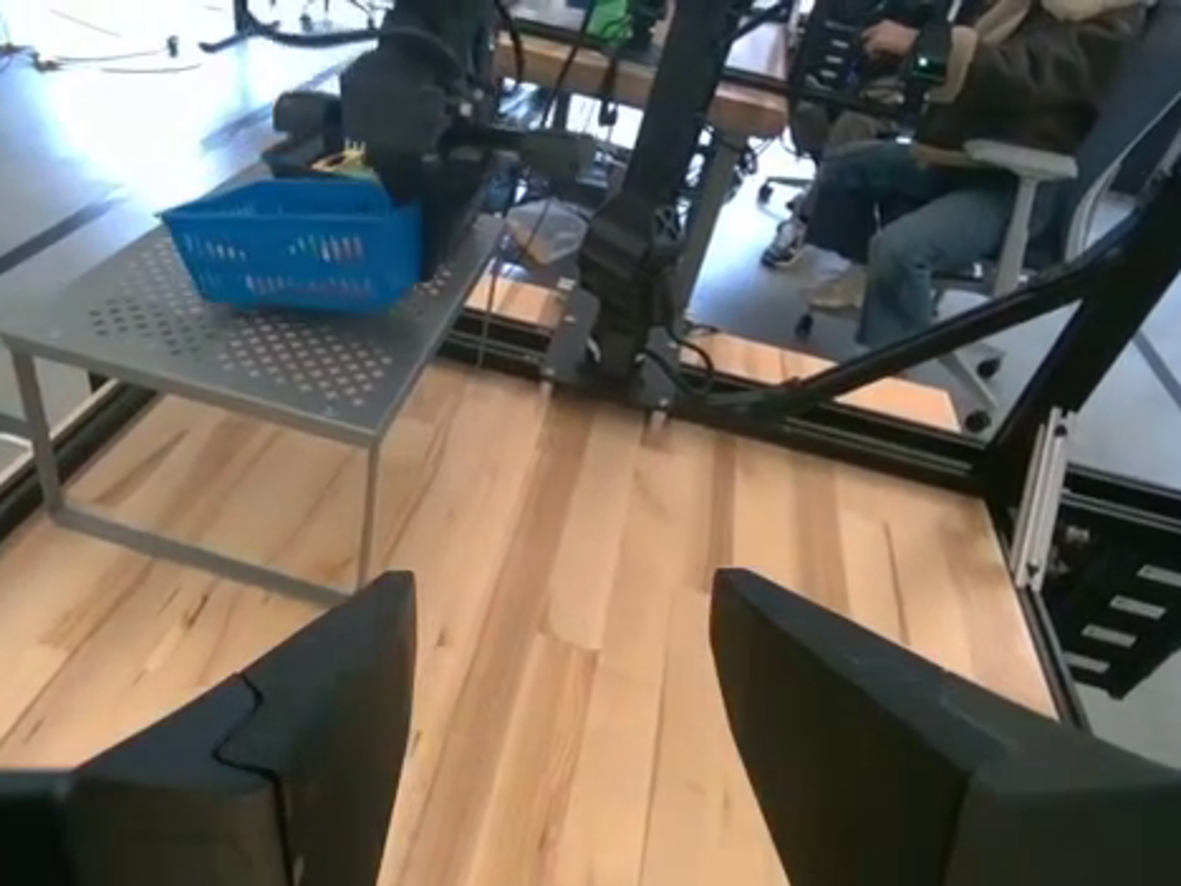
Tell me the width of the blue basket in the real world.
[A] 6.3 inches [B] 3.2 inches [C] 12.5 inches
B
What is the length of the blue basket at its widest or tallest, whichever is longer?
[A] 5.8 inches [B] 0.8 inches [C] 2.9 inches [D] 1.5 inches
A
